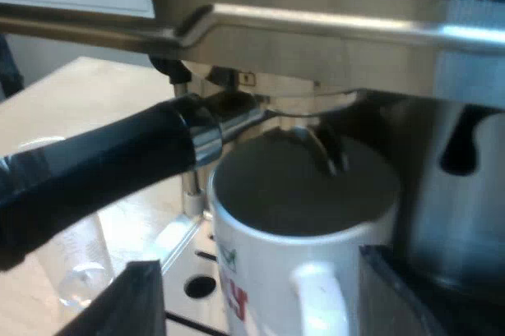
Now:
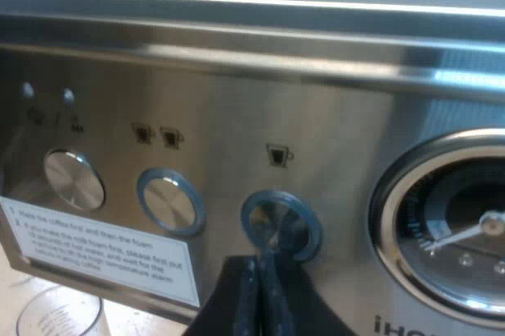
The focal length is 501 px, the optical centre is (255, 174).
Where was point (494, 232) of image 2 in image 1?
out of view
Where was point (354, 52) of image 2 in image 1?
out of view
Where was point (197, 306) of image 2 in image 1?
[152, 16]
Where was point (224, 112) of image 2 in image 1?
out of view
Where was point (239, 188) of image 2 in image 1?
out of view
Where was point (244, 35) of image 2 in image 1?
out of view
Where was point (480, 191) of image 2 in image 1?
out of view
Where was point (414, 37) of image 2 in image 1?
out of view
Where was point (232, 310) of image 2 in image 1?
on the gripper
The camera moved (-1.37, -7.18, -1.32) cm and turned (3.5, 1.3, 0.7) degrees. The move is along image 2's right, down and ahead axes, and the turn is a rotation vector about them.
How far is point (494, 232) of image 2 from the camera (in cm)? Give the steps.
In image 1: out of view, so can't triangulate
Estimated depth: about 10.0 cm
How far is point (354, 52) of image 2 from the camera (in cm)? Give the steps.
In image 1: out of view, so can't triangulate
Estimated depth: about 9.1 cm
